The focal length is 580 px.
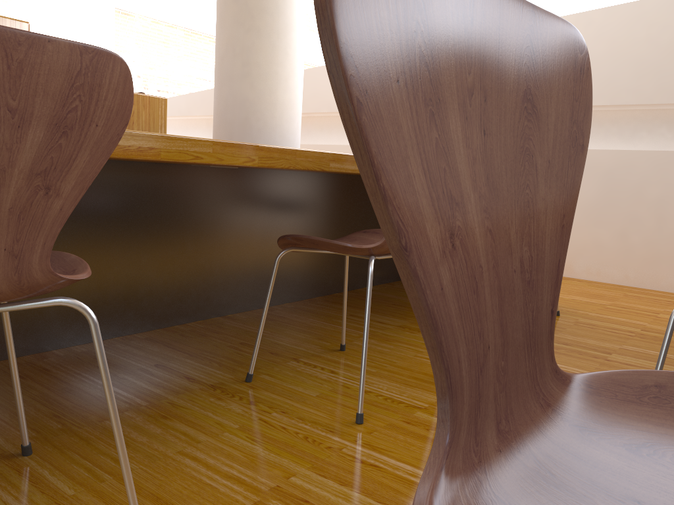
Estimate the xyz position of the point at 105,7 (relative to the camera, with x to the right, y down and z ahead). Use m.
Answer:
(-2.61, -2.77, 6.59)

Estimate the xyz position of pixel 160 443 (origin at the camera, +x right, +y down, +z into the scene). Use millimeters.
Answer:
(-352, 381, 1163)

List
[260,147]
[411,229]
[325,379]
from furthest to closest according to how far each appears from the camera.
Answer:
[325,379], [260,147], [411,229]

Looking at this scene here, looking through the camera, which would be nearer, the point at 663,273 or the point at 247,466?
the point at 247,466

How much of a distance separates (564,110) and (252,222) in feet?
6.03

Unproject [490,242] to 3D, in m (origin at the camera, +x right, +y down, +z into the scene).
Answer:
(0.10, -0.01, 0.38)

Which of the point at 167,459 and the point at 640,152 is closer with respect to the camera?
the point at 167,459

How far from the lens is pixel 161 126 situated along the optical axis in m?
2.14

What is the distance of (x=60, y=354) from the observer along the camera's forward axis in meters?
1.66

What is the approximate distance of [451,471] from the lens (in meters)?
0.32

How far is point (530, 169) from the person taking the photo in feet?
1.46

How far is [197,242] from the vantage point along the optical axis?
81.0 inches

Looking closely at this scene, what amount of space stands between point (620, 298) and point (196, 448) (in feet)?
8.40

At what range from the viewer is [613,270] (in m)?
3.49

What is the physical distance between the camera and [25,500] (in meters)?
0.94

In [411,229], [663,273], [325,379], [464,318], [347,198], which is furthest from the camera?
[663,273]

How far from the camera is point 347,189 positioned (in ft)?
8.87

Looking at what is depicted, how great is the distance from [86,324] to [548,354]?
161cm

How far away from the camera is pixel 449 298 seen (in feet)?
1.06

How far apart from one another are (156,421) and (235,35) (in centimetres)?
192

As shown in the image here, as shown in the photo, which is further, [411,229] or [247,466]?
[247,466]

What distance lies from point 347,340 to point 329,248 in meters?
0.67

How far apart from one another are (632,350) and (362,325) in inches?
37.5
